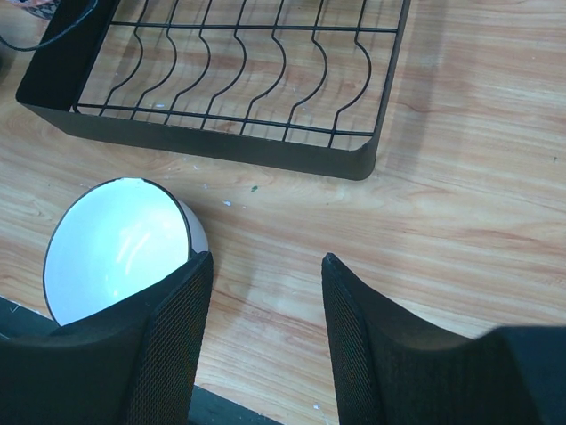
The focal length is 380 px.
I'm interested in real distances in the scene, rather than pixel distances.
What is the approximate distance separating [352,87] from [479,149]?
109 mm

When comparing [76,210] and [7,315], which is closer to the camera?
[76,210]

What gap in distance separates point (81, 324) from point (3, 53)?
1.642 feet

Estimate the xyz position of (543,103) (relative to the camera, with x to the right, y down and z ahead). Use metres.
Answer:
(0.190, -0.079, 0.277)

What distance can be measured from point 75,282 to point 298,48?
26.2 centimetres

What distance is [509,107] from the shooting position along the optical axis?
0.28 m

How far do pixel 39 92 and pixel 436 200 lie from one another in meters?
0.33

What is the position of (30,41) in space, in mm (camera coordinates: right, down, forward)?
(-288, -195, 431)

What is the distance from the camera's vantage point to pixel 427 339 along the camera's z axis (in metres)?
0.07

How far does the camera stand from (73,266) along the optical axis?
269mm

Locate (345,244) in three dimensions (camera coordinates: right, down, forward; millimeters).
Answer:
(46, 24, 283)

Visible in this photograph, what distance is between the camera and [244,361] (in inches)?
10.92

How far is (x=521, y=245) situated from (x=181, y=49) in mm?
335

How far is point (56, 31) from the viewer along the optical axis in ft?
1.06

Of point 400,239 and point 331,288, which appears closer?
point 331,288

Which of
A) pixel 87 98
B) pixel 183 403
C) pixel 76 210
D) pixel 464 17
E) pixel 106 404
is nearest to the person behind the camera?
pixel 106 404

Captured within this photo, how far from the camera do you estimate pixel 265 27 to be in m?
0.35

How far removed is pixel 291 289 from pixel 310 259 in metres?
0.03

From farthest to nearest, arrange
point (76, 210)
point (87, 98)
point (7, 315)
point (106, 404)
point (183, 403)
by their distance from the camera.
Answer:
point (87, 98), point (7, 315), point (76, 210), point (183, 403), point (106, 404)

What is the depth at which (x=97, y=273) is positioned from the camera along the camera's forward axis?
283mm

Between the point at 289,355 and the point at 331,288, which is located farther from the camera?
the point at 289,355

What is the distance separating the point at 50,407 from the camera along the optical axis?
51 mm

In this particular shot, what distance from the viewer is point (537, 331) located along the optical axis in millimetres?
34
